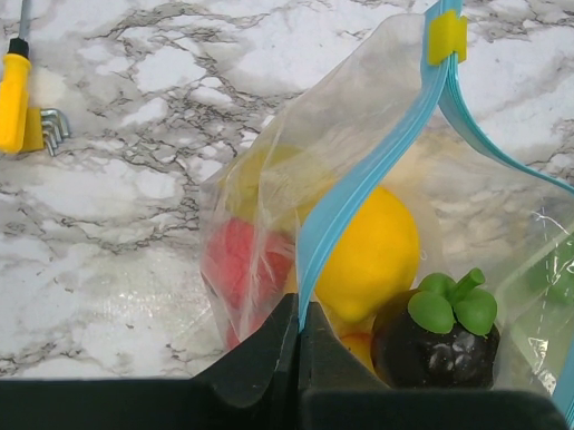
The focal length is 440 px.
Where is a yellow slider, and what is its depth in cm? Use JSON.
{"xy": [446, 37], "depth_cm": 13.0}
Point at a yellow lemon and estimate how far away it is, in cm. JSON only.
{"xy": [373, 252], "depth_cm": 23.0}
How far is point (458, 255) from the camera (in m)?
0.390
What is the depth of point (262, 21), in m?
0.394
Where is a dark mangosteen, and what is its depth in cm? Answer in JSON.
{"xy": [438, 339], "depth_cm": 20.1}
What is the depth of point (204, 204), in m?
0.361
